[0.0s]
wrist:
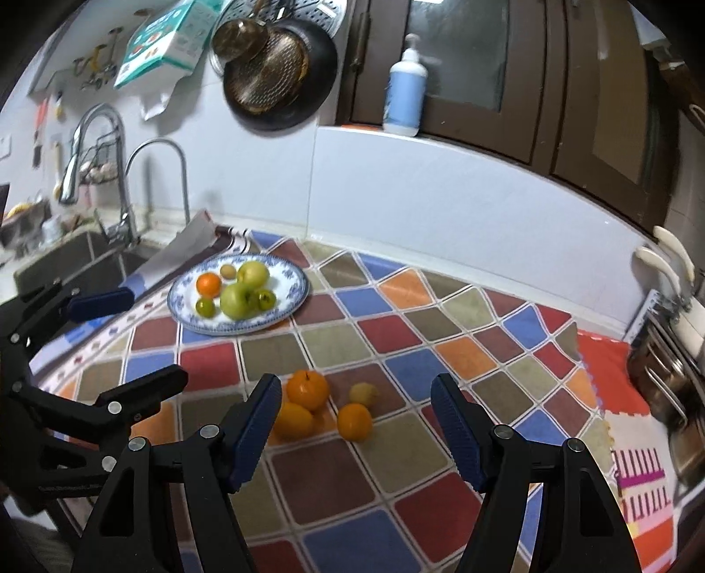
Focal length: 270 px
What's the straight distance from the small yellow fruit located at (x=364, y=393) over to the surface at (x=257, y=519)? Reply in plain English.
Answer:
In the real scene, the small yellow fruit located at (x=364, y=393) and the surface at (x=257, y=519) are separated by 15.2 centimetres, point to point.
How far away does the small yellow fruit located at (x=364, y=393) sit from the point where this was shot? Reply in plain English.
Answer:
From the lens, the small yellow fruit located at (x=364, y=393) is about 24.7 centimetres away.
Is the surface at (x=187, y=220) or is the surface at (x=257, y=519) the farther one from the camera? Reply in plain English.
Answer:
Of the pair the surface at (x=187, y=220) and the surface at (x=257, y=519), the one farther out is the surface at (x=187, y=220).
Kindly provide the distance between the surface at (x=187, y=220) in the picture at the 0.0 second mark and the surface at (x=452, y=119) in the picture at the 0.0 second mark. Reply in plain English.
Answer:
The distance separating the surface at (x=187, y=220) in the picture at the 0.0 second mark and the surface at (x=452, y=119) in the picture at the 0.0 second mark is roughly 52.5 centimetres.
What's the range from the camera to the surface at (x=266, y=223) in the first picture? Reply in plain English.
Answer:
The distance from the camera to the surface at (x=266, y=223) in the first picture is 50.5 centimetres.
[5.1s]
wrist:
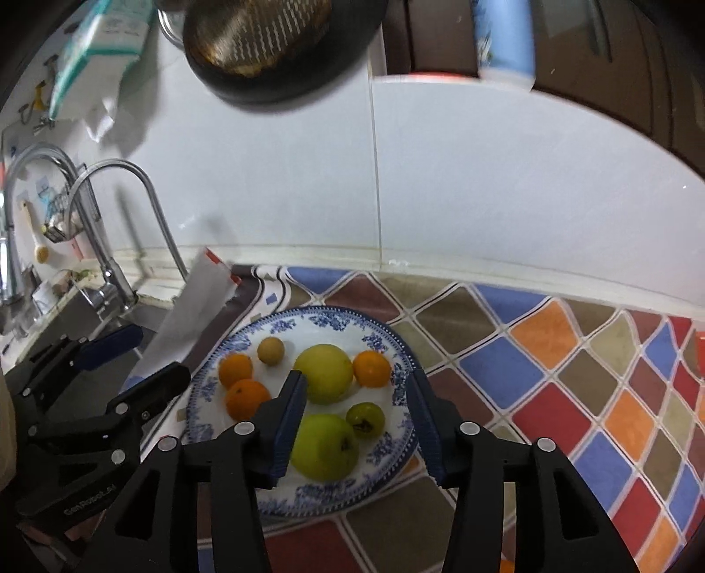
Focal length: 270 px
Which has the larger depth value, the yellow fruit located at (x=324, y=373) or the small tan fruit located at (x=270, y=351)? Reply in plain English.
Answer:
Checking the yellow fruit located at (x=324, y=373) against the small tan fruit located at (x=270, y=351), the farther from the camera turns out to be the small tan fruit.
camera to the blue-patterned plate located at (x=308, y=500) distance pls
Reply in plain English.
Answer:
The range from the camera to the blue-patterned plate located at (x=308, y=500) is 15.0 centimetres.
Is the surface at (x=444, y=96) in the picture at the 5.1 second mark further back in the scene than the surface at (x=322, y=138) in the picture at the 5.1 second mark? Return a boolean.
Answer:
false
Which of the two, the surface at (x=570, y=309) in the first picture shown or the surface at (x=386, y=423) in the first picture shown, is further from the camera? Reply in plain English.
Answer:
Ranking the surface at (x=570, y=309) in the first picture shown and the surface at (x=386, y=423) in the first picture shown by depth, the farther comes out as the surface at (x=570, y=309) in the first picture shown.
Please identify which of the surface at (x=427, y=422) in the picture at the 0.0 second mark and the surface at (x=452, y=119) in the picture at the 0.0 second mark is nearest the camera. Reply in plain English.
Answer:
Between the surface at (x=427, y=422) in the picture at the 0.0 second mark and the surface at (x=452, y=119) in the picture at the 0.0 second mark, the lens is nearest to the surface at (x=427, y=422) in the picture at the 0.0 second mark.
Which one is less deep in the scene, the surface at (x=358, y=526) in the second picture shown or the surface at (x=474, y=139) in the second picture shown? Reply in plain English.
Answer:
In the depth comparison of the surface at (x=358, y=526) in the second picture shown and the surface at (x=474, y=139) in the second picture shown, the closer one is the surface at (x=358, y=526) in the second picture shown.
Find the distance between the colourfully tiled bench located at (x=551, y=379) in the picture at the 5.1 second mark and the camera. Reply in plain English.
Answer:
From where the picture was taken, the colourfully tiled bench located at (x=551, y=379) in the picture at the 5.1 second mark is about 21.2 centimetres away.
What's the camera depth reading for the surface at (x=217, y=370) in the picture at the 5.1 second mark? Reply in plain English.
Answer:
Relative to the camera, the surface at (x=217, y=370) in the picture at the 5.1 second mark sits at a depth of 24.9 centimetres.
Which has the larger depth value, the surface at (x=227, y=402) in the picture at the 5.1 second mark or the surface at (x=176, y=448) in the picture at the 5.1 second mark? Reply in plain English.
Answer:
Of the surface at (x=227, y=402) in the picture at the 5.1 second mark and the surface at (x=176, y=448) in the picture at the 5.1 second mark, the more remote from the camera is the surface at (x=227, y=402) in the picture at the 5.1 second mark.
